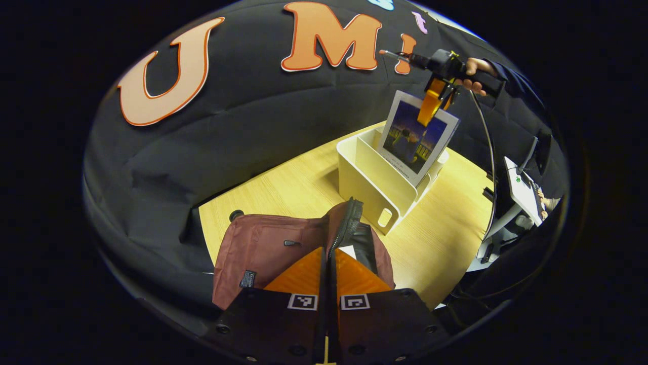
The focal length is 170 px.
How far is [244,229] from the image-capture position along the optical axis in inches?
12.95

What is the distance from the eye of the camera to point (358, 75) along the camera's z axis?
0.433m

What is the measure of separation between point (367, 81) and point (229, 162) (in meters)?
0.591

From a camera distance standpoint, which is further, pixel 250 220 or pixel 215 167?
pixel 215 167

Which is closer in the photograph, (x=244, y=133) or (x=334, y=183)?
(x=244, y=133)

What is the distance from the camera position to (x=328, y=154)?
0.662 metres

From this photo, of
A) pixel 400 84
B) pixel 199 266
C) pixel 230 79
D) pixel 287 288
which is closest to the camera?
pixel 287 288

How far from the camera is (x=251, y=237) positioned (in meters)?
0.322

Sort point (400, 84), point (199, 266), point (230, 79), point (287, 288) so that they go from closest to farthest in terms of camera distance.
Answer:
point (287, 288) < point (230, 79) < point (199, 266) < point (400, 84)

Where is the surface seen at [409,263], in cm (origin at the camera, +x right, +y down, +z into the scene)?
(23.6, 24.4, 34.8)

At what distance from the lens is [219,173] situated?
45.5cm

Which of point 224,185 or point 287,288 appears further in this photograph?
point 224,185

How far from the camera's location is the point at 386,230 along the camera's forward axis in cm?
40.3

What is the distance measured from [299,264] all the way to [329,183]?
1.498 ft

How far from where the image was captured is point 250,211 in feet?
1.609

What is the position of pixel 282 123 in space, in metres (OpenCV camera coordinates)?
(-0.126, -0.213, 0.455)

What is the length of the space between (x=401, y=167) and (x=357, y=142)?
0.152 meters

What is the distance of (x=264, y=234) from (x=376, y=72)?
715 millimetres

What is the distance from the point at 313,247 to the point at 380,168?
0.955 feet

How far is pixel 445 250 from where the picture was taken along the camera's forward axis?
0.352 metres

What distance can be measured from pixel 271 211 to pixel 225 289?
0.310 metres

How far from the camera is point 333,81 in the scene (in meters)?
0.414

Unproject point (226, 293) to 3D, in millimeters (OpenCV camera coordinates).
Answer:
(-193, 246, 209)
